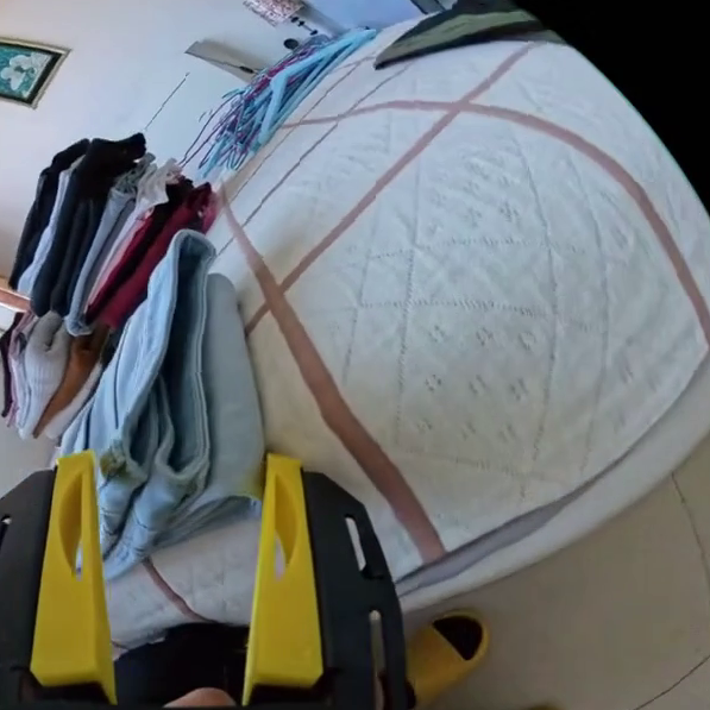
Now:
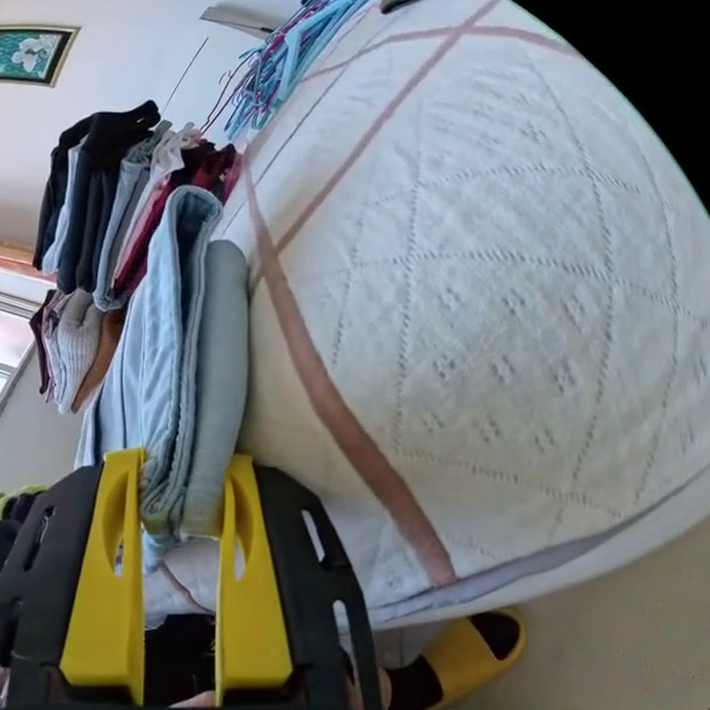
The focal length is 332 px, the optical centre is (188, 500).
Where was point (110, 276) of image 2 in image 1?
[84, 301]
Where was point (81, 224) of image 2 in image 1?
[62, 247]
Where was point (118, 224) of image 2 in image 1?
[99, 251]
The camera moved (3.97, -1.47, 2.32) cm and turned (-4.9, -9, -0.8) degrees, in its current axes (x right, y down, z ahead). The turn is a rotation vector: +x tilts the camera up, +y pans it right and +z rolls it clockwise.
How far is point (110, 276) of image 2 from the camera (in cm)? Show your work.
Same point in image 1: (84, 301)
Lens distortion: too large to triangulate
Depth ≈ 56.8 cm
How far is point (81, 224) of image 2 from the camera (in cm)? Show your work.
Same point in image 1: (62, 247)
Lens distortion: too large to triangulate
Depth ≈ 45.5 cm
